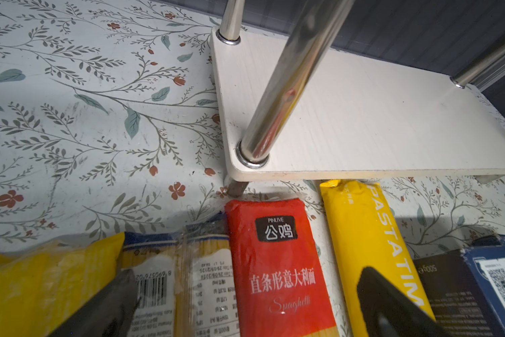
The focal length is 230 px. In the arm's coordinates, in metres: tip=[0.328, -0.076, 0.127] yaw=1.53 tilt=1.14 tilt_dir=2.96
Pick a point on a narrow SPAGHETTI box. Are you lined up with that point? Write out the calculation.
Narrow SPAGHETTI box: at (496, 287)
Where the gripper would land if it went straight down: (211, 305)
Offset right in the image ≈ 0.227 m
Offset up in the image ≈ 0.010 m
Image right, in the arm's axes = (cos(yaw), sin(yaw)) = (cos(1.53), sin(1.53)) = (0.041, 0.999)
Image up, in the arm's axes = (-sin(yaw), cos(yaw)) = (-0.999, 0.041)
Move = offset right × image right + offset up × image up = 0.227 × (0.041, 0.999) + 0.010 × (-0.999, 0.041) = (-0.001, 0.227) m
New position = tip + move = (0.328, -0.076) + (-0.001, 0.227) = (0.327, 0.151) m
Length of the move = √((-0.001)² + 0.227²) = 0.227 m
Lined up (within 0.02 m)? 0.227 ≥ 0.02, so no
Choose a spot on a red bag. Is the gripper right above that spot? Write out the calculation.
Red bag: at (281, 291)
Where the gripper would land if it went straight down: (211, 305)
Offset right in the image ≈ 0.054 m
Offset up in the image ≈ 0.009 m
Image right, in the arm's axes = (cos(yaw), sin(yaw)) = (cos(1.53), sin(1.53)) = (0.041, 0.999)
Image up, in the arm's axes = (-sin(yaw), cos(yaw)) = (-0.999, 0.041)
Move = offset right × image right + offset up × image up = 0.054 × (0.041, 0.999) + 0.009 × (-0.999, 0.041) = (-0.007, 0.054) m
New position = tip + move = (0.328, -0.076) + (-0.007, 0.054) = (0.321, -0.022) m
Length of the move = √((-0.007)² + 0.054²) = 0.054 m
Lined up (within 0.02 m)? 0.054 ≥ 0.02, so no
